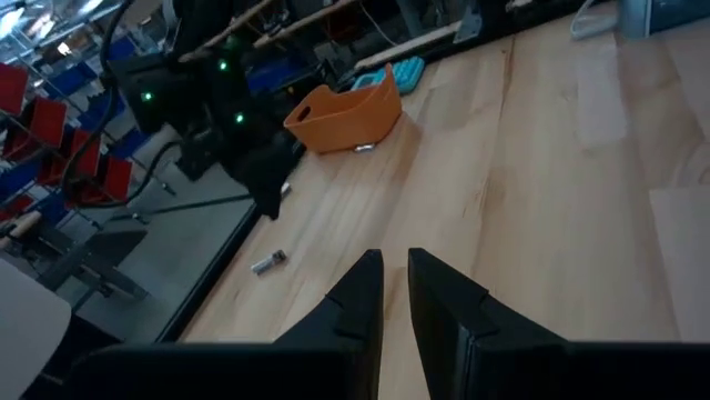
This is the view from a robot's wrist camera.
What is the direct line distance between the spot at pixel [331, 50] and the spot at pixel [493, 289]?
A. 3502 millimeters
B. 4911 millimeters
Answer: A
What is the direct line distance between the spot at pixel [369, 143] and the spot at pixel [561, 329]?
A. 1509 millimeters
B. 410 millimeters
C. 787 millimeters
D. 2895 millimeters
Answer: B
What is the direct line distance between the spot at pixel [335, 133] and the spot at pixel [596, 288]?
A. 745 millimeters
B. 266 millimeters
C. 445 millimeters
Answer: C
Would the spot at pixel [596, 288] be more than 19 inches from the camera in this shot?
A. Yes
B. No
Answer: B
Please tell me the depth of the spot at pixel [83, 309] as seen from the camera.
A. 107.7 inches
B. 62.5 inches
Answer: A
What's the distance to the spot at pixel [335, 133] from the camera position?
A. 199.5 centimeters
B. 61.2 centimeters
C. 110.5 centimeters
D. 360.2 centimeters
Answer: B
